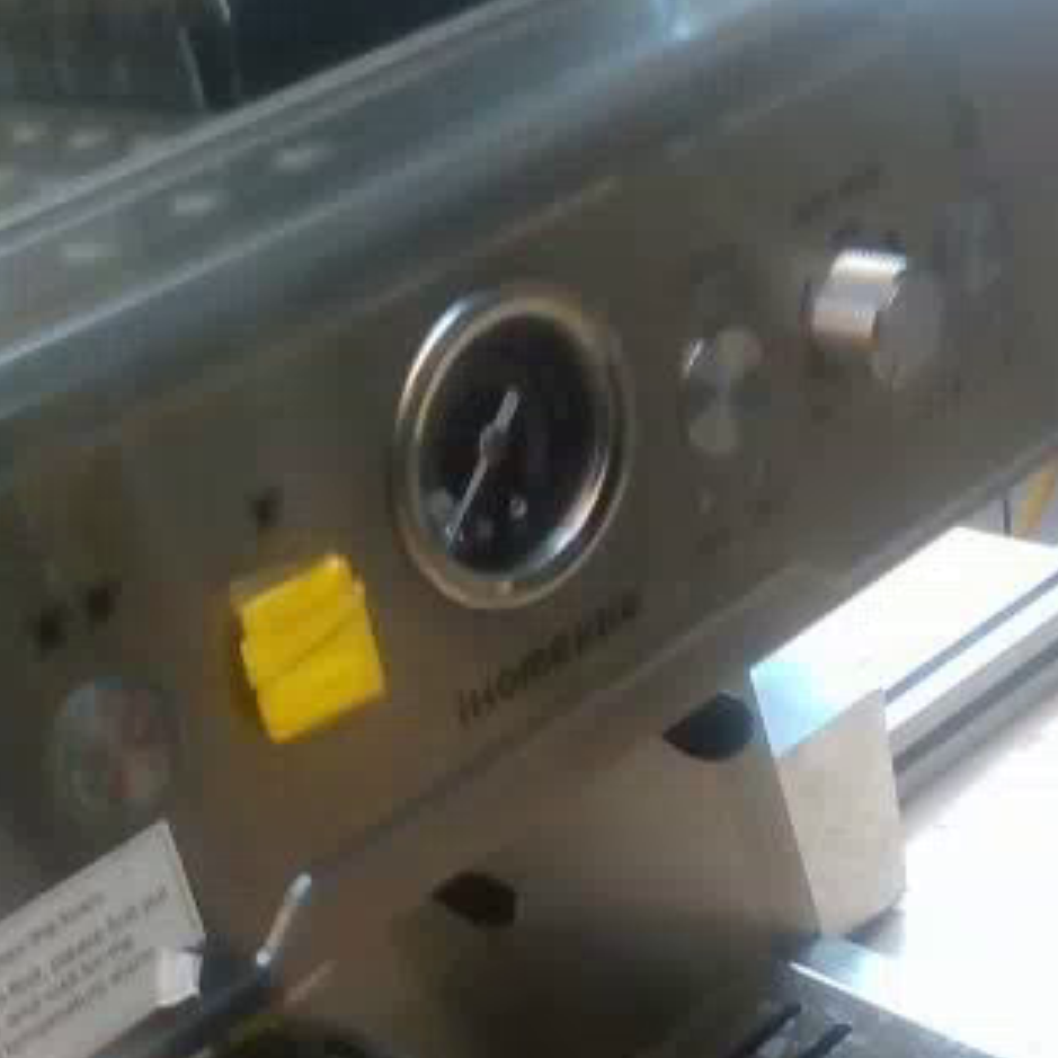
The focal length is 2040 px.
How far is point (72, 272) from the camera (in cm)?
25.2
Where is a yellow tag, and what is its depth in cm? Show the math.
Location: (305, 643)
Endpoints: (284, 576), (334, 720)
Span in the image = √((334 − 284)² + (720 − 576)²) = 152 px
Real span ≈ 2.1 cm
Depth = focal length × real span / span in the image = 2040 × 2.1 / 152 = 28.2 cm
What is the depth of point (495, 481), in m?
0.289
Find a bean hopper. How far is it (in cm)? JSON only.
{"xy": [45, 18], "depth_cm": 34.0}
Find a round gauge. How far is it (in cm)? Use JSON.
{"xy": [512, 441], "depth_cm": 28.9}
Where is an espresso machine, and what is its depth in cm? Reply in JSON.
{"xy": [302, 508], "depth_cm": 26.5}
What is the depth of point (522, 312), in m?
0.280
